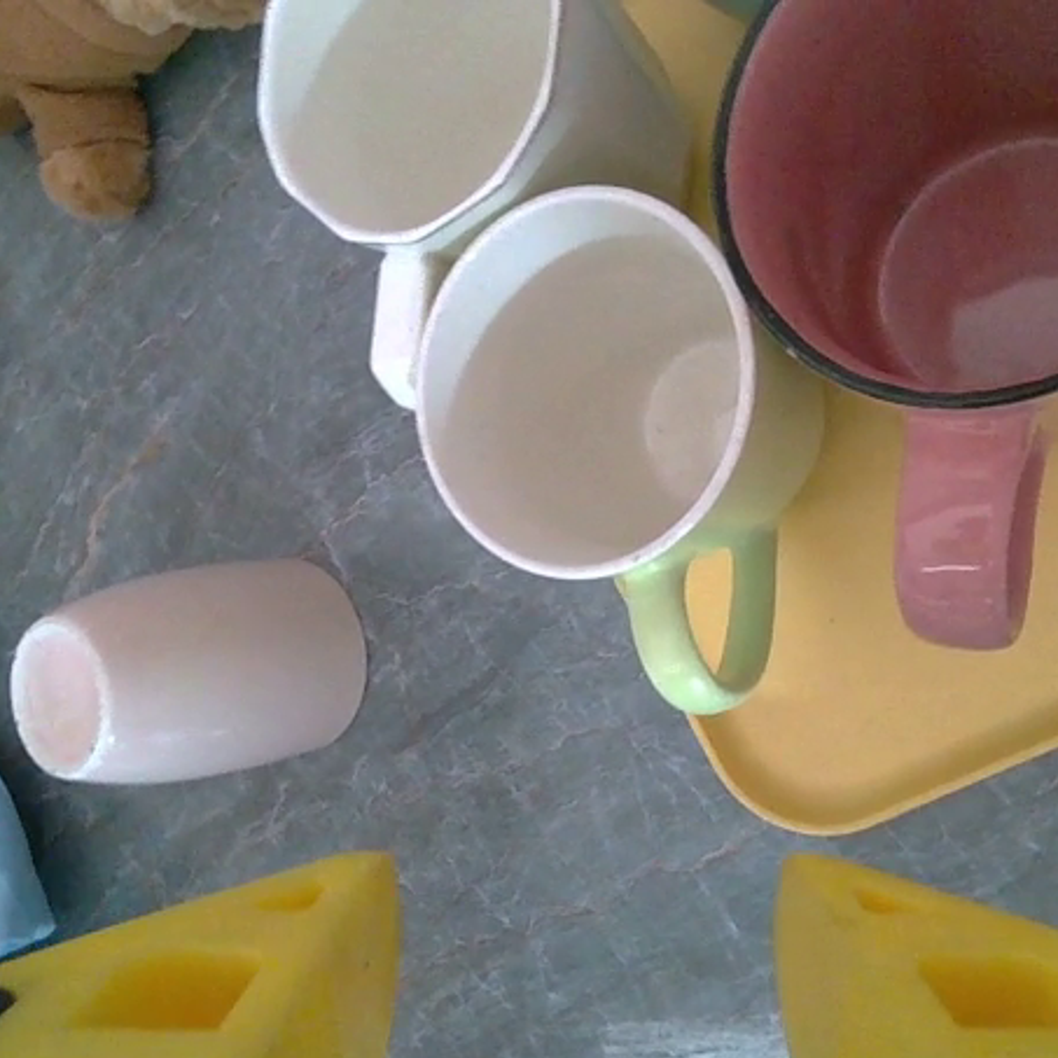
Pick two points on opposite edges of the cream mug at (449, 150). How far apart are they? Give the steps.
True span ≈ 9.0 cm
Edges: (315, 216), (651, 52)
Apparent span = √((651 − 315)² + (216 − 52)²) = 374 px
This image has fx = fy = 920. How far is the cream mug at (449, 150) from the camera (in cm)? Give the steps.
Depth = focal length × true span ÷ apparent span = 920 × 9.0 ÷ 374 = 22.1 cm
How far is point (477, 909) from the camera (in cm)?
34.4
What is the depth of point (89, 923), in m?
0.462
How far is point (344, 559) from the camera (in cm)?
36.8
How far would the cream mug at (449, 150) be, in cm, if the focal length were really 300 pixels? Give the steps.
Depth = focal length × true span ÷ apparent span = 300 × 9.0 ÷ 374 = 7.2 cm
